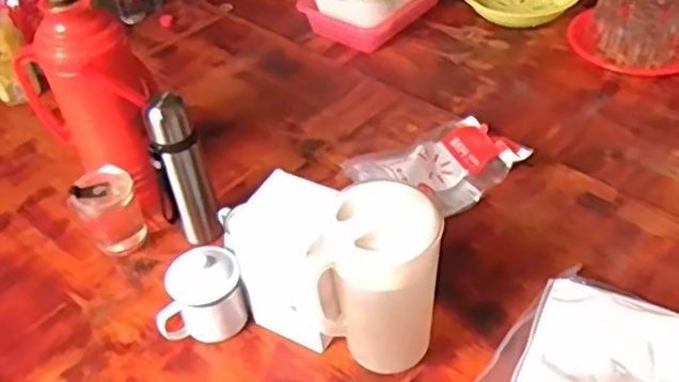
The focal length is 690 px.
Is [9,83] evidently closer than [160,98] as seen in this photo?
No

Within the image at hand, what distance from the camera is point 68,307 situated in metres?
0.99

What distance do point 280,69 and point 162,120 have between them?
0.53m

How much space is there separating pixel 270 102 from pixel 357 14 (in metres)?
0.28

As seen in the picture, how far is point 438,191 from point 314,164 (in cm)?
23.0

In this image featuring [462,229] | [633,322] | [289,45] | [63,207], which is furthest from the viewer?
[289,45]

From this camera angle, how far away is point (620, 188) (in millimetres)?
1082

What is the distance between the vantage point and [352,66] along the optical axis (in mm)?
1403

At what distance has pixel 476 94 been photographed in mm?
1301

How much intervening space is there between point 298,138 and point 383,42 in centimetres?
33.8

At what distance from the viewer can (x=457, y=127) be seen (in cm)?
115.7

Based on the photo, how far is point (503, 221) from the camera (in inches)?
40.80

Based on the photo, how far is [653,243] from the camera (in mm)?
988

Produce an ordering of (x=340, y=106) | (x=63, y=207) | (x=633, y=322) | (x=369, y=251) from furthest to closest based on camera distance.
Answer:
(x=340, y=106) → (x=63, y=207) → (x=633, y=322) → (x=369, y=251)

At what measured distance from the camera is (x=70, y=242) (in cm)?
109.3

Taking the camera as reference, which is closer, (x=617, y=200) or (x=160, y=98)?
(x=160, y=98)

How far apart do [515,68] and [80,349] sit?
0.94 meters

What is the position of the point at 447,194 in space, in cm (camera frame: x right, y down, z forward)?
(16.8, 0.6, 106.4)

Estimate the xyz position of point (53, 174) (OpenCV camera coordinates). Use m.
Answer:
(-0.497, -0.029, 1.197)

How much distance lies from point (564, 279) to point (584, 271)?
0.05 metres

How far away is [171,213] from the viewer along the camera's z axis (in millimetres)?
1033

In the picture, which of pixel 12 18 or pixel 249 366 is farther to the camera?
pixel 12 18

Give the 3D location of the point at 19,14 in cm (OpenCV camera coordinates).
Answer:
(-65.6, -36.3, 141.1)
